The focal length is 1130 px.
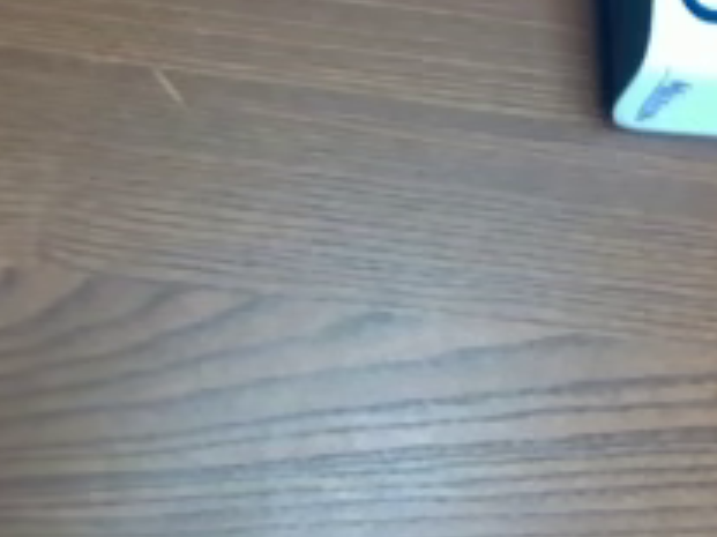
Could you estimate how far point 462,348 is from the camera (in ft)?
1.50

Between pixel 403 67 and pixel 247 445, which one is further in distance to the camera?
pixel 403 67

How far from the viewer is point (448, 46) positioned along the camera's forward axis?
48.9 cm

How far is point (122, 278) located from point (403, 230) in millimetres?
115

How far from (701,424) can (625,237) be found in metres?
0.08

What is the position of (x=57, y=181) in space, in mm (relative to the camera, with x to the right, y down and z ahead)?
(-120, -35, 441)

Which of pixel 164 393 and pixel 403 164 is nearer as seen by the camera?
pixel 164 393

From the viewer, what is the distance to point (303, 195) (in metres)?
0.46

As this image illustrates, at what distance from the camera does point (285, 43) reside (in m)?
0.47

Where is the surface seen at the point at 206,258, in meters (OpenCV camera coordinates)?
(-0.061, -0.005, 0.445)

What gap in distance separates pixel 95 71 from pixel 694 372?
10.89 inches

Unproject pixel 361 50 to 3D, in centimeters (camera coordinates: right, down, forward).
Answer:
(0.1, -9.4, 48.1)

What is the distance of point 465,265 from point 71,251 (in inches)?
6.24

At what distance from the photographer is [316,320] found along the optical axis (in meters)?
0.45

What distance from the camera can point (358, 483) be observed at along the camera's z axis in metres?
0.43

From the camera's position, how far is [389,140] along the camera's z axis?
47.2 centimetres

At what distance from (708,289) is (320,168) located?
17.3cm

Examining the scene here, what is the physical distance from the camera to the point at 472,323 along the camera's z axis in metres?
0.46

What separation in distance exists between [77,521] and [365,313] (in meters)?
0.13

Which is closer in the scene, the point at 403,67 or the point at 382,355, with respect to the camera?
the point at 382,355

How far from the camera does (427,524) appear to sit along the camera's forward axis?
0.44 meters
